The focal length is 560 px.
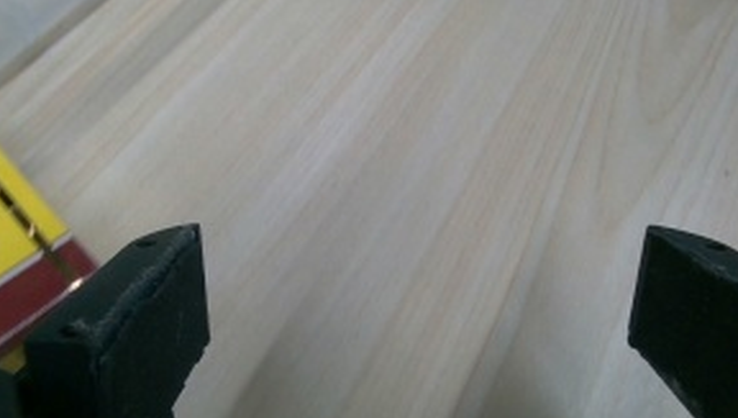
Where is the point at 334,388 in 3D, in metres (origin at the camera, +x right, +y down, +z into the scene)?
(-0.007, 0.039, 0.119)

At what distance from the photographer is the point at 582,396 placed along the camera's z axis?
120 mm

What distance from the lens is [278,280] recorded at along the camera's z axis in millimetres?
131

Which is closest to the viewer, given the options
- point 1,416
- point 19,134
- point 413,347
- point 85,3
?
point 1,416

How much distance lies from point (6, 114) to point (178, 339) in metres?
0.109

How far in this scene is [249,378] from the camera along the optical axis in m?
0.120

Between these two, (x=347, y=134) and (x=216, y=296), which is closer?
(x=216, y=296)

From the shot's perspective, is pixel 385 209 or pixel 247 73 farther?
pixel 247 73

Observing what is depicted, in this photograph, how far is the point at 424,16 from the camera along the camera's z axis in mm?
177

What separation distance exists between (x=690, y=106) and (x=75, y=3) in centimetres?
18.5

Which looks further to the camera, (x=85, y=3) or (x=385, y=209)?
(x=85, y=3)

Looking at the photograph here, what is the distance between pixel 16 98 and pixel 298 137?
0.080 meters

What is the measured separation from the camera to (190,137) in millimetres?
150

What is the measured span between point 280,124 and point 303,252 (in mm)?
40

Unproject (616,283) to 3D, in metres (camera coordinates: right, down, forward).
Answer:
(0.060, 0.018, 0.133)

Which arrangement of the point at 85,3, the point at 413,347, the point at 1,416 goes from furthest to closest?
the point at 85,3 > the point at 413,347 > the point at 1,416

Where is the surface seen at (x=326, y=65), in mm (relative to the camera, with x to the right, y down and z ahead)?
(-12, -42, 165)

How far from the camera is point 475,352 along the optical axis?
0.406 ft

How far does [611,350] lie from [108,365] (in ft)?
0.349

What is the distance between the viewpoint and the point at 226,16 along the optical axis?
0.174 m

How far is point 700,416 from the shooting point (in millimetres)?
79

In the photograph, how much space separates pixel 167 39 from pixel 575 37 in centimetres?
12.5

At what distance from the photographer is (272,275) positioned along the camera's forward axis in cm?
13.2
